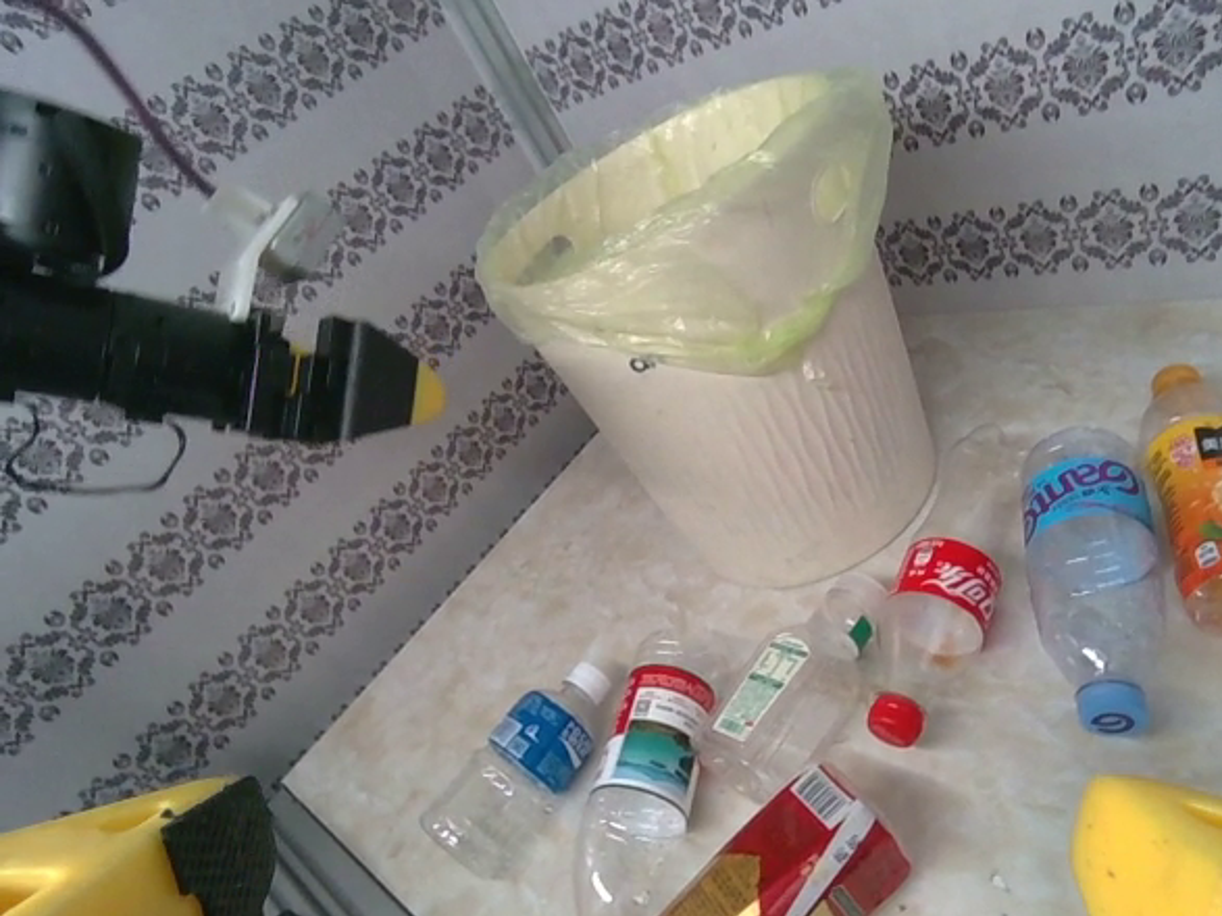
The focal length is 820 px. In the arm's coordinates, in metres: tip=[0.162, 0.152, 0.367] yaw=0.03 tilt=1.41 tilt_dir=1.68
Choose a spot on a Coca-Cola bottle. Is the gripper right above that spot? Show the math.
Coca-Cola bottle: at (942, 604)
Where the gripper would land: below the image
Error right in the image ~ 0.032 m
Error up in the image ~ 0.304 m
Image right, in the arm's axes = (cos(yaw), sin(yaw)) = (cos(0.03), sin(0.03)) = (1.000, 0.030)
Image up, in the arm's axes = (-sin(yaw), cos(yaw)) = (-0.030, 1.000)
Move = error right * image right + error up * image up = 0.032 * (1.000, 0.030) + 0.304 * (-0.030, 1.000) = (0.023, 0.305) m
Target = tip + move = (0.162, 0.152) + (0.023, 0.305) = (0.185, 0.457) m
Length of the move = sqrt(0.023**2 + 0.305**2) = 0.306 m
Lined up (within 0.02 m)? 0.306 >= 0.02, so no
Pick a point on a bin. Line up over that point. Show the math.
Bin: at (688, 265)
Where the gripper would land: below the image
Error right in the image ~ -0.022 m
Error up in the image ~ 0.380 m
Image right, in the arm's axes = (cos(yaw), sin(yaw)) = (cos(0.03), sin(0.03)) = (1.000, 0.030)
Image up, in the arm's axes = (-sin(yaw), cos(yaw)) = (-0.030, 1.000)
Move = error right * image right + error up * image up = -0.022 * (1.000, 0.030) + 0.380 * (-0.030, 1.000) = (-0.033, 0.379) m
Target = tip + move = (0.162, 0.152) + (-0.033, 0.379) = (0.129, 0.531) m
Length of the move = sqrt((-0.033)**2 + 0.379**2) = 0.380 m
Lined up to begin with (within 0.02 m)? 0.380 >= 0.02, so no
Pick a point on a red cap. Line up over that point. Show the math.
Red cap: at (896, 719)
Where the gripper would land: below the image
Error right in the image ~ -0.015 m
Error up in the image ~ 0.246 m
Image right, in the arm's axes = (cos(yaw), sin(yaw)) = (cos(0.03), sin(0.03)) = (1.000, 0.030)
Image up, in the arm's axes = (-sin(yaw), cos(yaw)) = (-0.030, 1.000)
Move = error right * image right + error up * image up = -0.015 * (1.000, 0.030) + 0.246 * (-0.030, 1.000) = (-0.022, 0.246) m
Target = tip + move = (0.162, 0.152) + (-0.022, 0.246) = (0.140, 0.398) m
Length of the move = sqrt((-0.022)**2 + 0.246**2) = 0.247 m
Lined up to begin with (within 0.02 m)? 0.247 >= 0.02, so no
